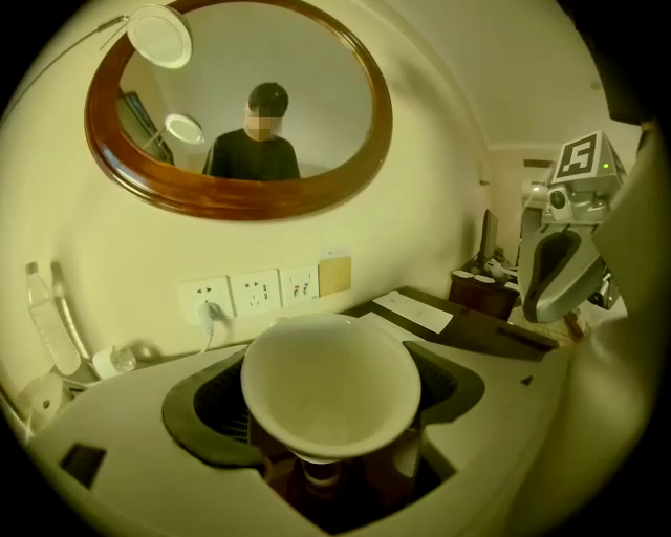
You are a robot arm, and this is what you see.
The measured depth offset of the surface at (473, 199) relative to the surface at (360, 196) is 81 cm.
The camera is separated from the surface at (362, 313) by 41 cm.
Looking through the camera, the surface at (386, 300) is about 48 cm away.
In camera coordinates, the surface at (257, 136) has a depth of 23 cm.
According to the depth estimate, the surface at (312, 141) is 30 cm from the camera.
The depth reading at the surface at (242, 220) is 25 cm.
